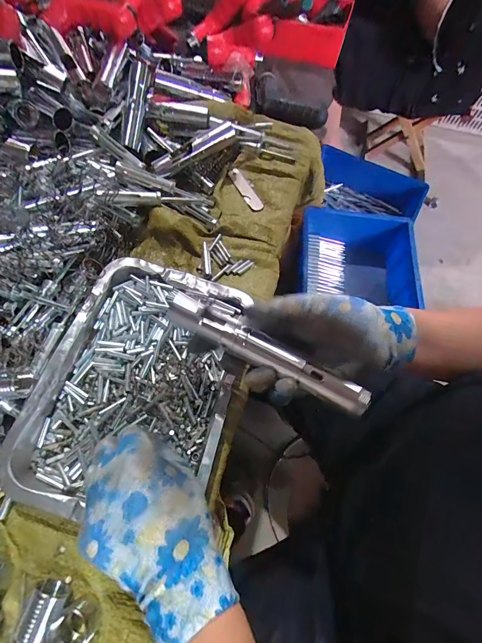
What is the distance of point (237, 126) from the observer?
48.9cm

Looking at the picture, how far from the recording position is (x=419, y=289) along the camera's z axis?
2.601ft

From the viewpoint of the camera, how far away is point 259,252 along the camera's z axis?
0.417 meters

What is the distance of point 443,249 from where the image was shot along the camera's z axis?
121.4 centimetres

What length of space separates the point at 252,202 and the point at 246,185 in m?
0.033

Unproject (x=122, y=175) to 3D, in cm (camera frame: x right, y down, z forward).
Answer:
(-15.2, -18.7, 40.7)

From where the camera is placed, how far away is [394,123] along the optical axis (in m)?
1.382

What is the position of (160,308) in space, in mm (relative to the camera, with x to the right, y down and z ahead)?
(-91, -14, 360)

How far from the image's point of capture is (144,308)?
0.358 meters

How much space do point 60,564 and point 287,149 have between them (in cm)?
57.2

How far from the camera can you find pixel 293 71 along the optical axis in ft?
1.985

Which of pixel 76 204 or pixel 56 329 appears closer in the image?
pixel 56 329

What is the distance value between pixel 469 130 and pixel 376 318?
6.680 feet

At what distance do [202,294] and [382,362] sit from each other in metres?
0.202

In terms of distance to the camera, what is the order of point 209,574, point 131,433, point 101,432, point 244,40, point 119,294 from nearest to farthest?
point 209,574, point 131,433, point 101,432, point 119,294, point 244,40

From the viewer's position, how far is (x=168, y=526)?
8.42 inches

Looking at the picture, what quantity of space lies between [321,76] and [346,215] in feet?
1.185

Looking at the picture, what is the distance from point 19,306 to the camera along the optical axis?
34.0 cm

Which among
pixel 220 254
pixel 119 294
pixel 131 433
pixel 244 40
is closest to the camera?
pixel 131 433

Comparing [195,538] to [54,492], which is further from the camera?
[54,492]

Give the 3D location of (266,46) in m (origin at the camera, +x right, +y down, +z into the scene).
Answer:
(0.046, -0.500, 0.579)

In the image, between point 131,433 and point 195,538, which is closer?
point 195,538

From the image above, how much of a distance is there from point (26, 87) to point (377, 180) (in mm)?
1151
